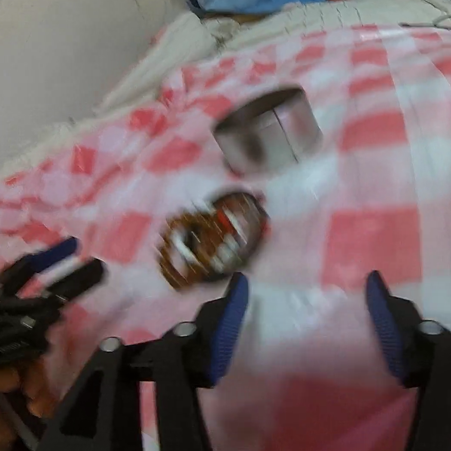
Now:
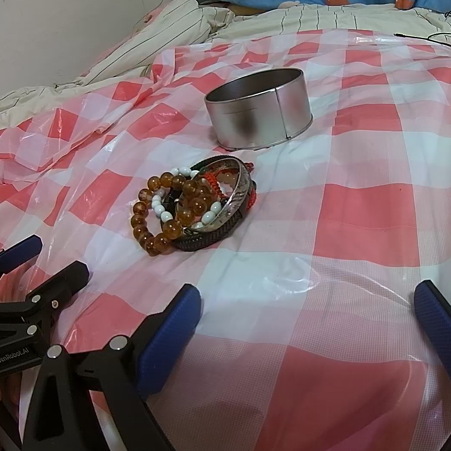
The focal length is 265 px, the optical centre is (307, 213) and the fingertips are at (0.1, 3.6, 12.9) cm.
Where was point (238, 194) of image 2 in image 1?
[250, 230]
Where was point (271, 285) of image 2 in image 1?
[283, 314]
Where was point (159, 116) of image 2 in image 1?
[174, 145]
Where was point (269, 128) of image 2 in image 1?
[277, 151]
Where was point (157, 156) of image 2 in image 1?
[174, 191]
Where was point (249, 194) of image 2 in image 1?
[261, 227]
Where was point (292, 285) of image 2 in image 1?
[303, 313]
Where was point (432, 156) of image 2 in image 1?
[439, 167]
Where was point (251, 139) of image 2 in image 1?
[261, 164]
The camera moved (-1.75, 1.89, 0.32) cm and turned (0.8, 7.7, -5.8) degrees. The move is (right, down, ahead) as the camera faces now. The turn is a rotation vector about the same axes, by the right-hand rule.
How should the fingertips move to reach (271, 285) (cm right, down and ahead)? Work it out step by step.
In image 1: (283, 314)
Lens distortion: small
With the camera's turn undone = (283, 314) rotated by (-0.8, -7.7, 5.8) degrees = (236, 316)
Shift in x = 236 − 271 = -35 px
Pixels from centre = 236 − 307 = -71 px
Depth = (focal length × move right − pixels from centre × move ahead) ÷ shift = (265 × (-1.75) − (-71) × 0.32) ÷ (-35) = (-463.75 − (-22.72)) ÷ (-35) = -441.03 ÷ (-35) = 12.6 cm
Right of the camera = (x − centre x) × depth ÷ focal length = (271 − 307) × 12.6 ÷ 265 = -1.7 cm
Down from the camera = (y − centre y) × depth ÷ focal length = (285 − 213) × 12.6 ÷ 265 = 3.4 cm
From the fingertips = (right, down, depth) − fingertips = (-1.7, 3.4, 12.6) − (0.1, 3.6, 12.9) = (-1.8, -0.2, -0.3) cm
Between the fingers? yes
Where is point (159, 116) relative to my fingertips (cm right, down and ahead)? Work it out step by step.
In image 1: (174, 145)
Lens distortion: too large to triangulate
Depth ≈ 24.8 cm
Right of the camera ≈ -16.5 cm
Down from the camera ≈ -10.9 cm
From the fingertips = (right, down, depth) − fingertips = (-16.5, -10.9, 24.8) − (0.1, 3.6, 12.9) = (-16.6, -14.5, 11.9) cm
Between the fingers? no
